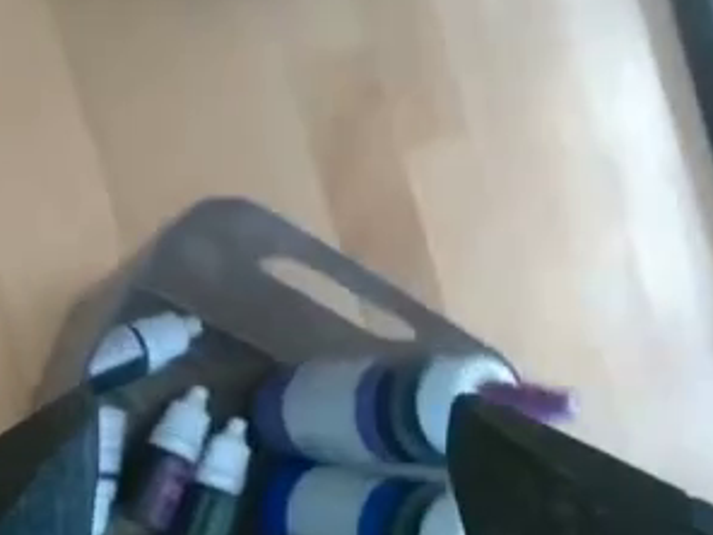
Camera-to-pixel [470, 519] range, in inches?
4.0 inches

How much distance separates the camera from pixel [92, 254], in inches?
10.2 inches

Depth ordering question: pixel [456, 148] in front of pixel [148, 210] relative to the camera? Write 1 for yes and 0 for no.
0

How much distance separates the camera from pixel [632, 8], in inches?
19.2 inches

